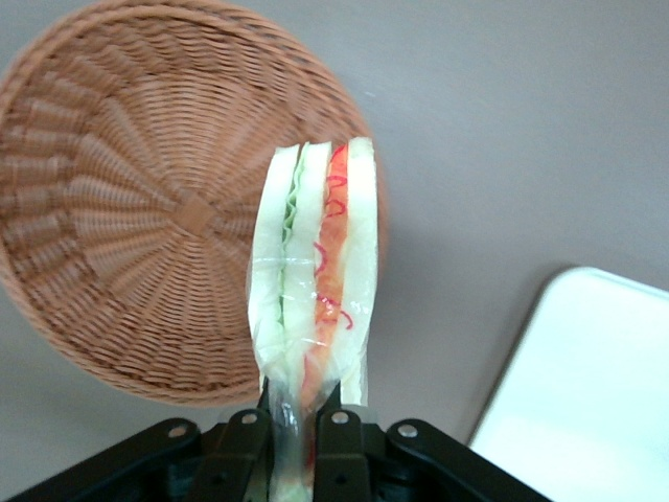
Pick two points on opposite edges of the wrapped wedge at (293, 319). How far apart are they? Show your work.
Real size ≈ 4.7 cm
Endpoints: (249, 319), (370, 319)
Apparent size = 370 − 249 = 121 px
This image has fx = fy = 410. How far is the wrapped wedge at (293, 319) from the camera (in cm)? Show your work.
Distance = focal length × real size ÷ apparent size = 410 × 4.7 ÷ 121 = 15.9 cm
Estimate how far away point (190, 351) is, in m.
0.345
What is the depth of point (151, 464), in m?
0.097
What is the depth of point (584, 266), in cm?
34.1
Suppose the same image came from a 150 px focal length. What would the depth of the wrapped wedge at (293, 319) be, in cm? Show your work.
Distance = focal length × real size ÷ apparent size = 150 × 4.7 ÷ 121 = 5.8 cm
